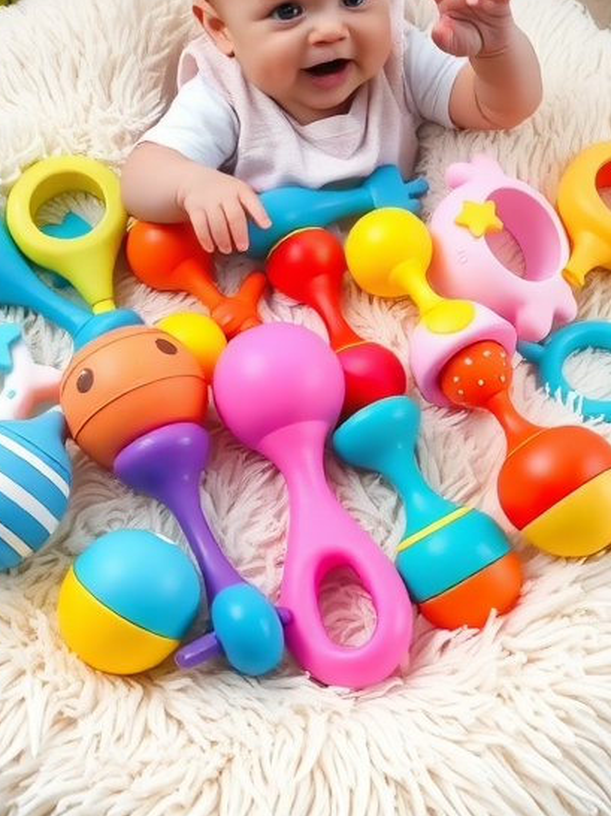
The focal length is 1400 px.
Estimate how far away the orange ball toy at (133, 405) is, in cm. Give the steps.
Endpoints: (67, 426), (198, 360)
Actual span: about 10.3 cm
Span in the image = sqrt((198 - 67)^2 + (426 - 360)^2) = 147 px
Distance from the camera = focal length * actual span / span in the image = 1400 * 10.3 / 147 = 98.1 cm
